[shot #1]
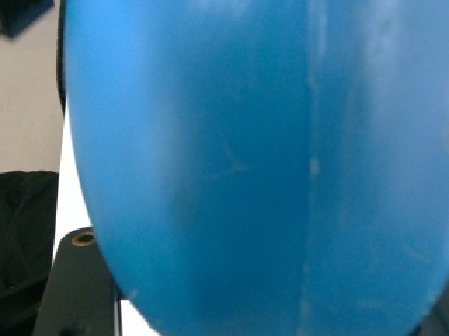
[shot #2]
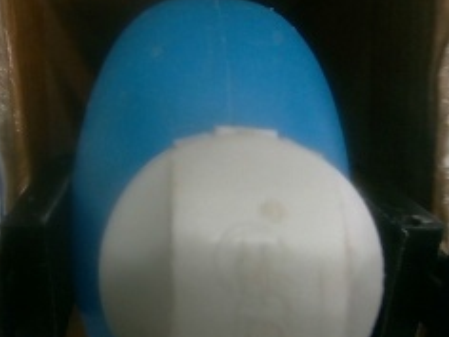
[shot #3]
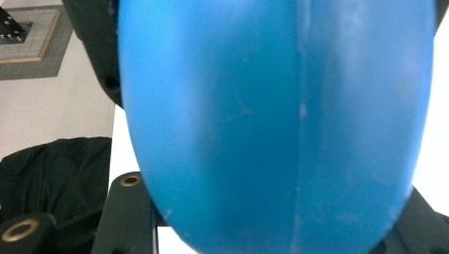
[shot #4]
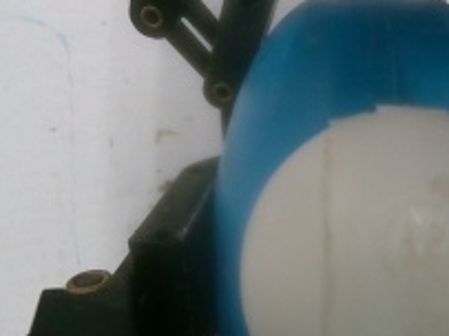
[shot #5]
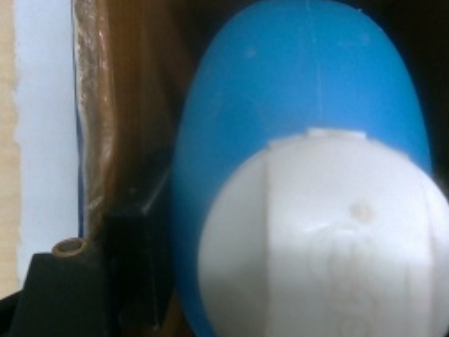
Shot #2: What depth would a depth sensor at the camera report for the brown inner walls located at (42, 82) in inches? ~4.1 inches
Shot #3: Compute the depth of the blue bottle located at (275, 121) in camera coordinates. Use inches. ~1.7 inches
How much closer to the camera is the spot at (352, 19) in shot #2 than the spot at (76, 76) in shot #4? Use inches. 8.1 inches
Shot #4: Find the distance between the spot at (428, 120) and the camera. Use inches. ~2.4 inches
